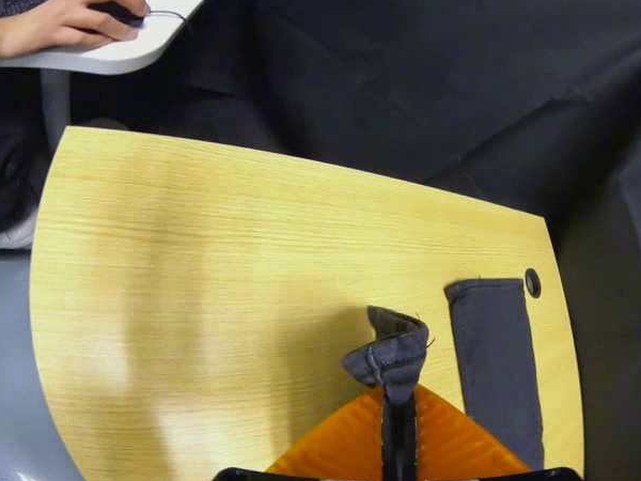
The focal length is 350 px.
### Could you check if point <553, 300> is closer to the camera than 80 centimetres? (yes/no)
yes

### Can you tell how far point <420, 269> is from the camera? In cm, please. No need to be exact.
34 centimetres

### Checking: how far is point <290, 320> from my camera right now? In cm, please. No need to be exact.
26 centimetres

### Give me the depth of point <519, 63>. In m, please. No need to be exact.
0.51 metres

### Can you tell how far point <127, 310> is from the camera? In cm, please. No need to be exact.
20 centimetres

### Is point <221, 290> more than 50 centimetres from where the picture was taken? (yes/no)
no

